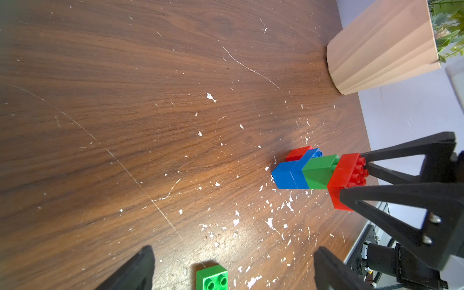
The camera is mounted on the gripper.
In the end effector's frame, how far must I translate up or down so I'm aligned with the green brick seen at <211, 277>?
down: 10.7 centimetres

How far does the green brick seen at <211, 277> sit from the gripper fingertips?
about 11.7 centimetres

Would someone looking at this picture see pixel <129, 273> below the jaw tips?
yes

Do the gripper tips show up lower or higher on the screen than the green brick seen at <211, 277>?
higher

